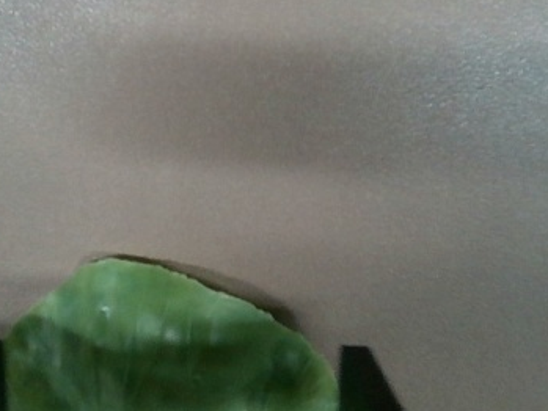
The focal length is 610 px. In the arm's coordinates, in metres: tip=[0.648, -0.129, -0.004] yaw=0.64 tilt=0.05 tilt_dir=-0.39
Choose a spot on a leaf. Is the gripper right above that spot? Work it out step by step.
Leaf: at (159, 407)
Where the gripper would land: (172, 377)
Offset right in the image ~ -0.003 m
Offset up in the image ~ 0.000 m
Image right, in the arm's axes = (cos(yaw), sin(yaw)) = (cos(0.64), sin(0.64)) = (0.802, 0.597)
Image up, in the arm's axes = (-sin(yaw), cos(yaw)) = (-0.597, 0.802)
Move = offset right * image right + offset up * image up = -0.003 * (0.802, 0.597) + 0.000 * (-0.597, 0.802) = (-0.002, -0.002) m
Target = tip + move = (0.648, -0.129) + (-0.002, -0.002) = (0.646, -0.131) m
Length of the move = sqrt((-0.002)**2 + (-0.002)**2) = 0.003 m
Lined up (within 0.02 m)? 0.003 < 0.02, so yes
